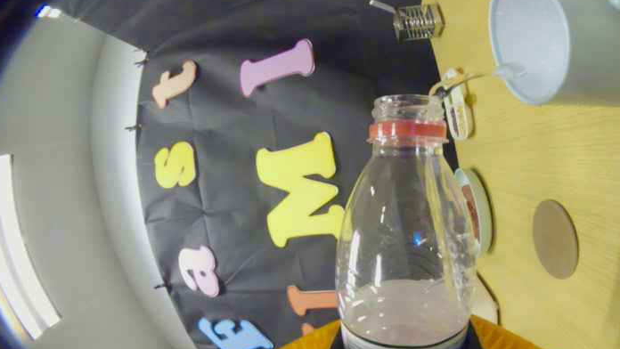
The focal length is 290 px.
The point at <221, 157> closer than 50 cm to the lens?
No
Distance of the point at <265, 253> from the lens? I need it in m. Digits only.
0.983
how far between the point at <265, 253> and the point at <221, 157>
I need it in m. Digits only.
0.429
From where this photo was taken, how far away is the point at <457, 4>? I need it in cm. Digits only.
38.2
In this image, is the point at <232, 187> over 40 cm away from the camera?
Yes
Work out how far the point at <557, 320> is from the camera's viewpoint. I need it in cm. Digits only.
20.7
